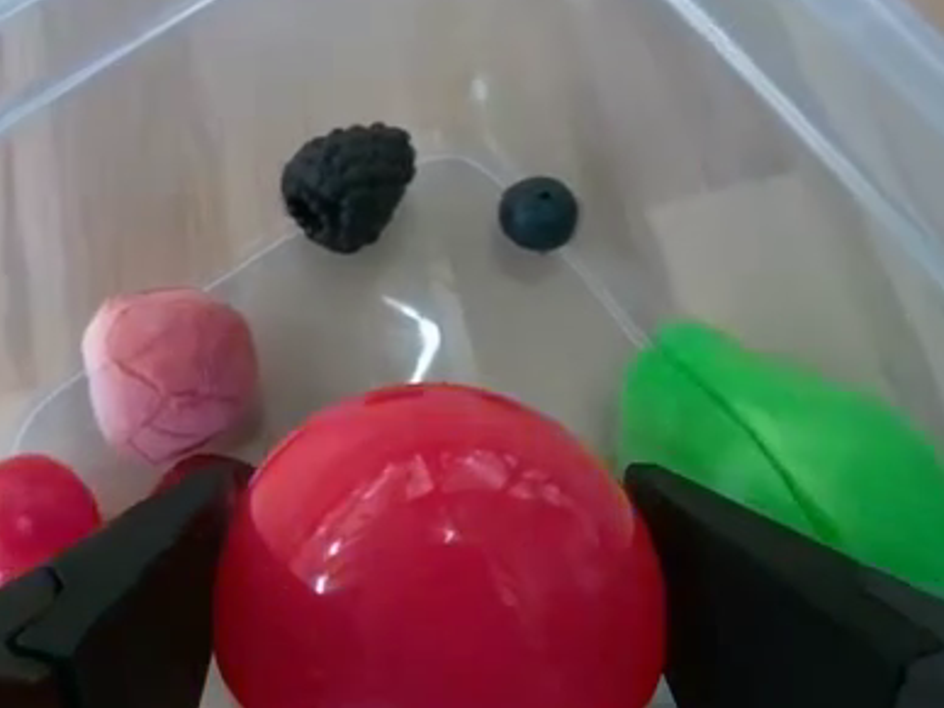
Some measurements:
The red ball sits 7.7 cm from the camera.
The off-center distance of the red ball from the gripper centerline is 0.4 cm left.
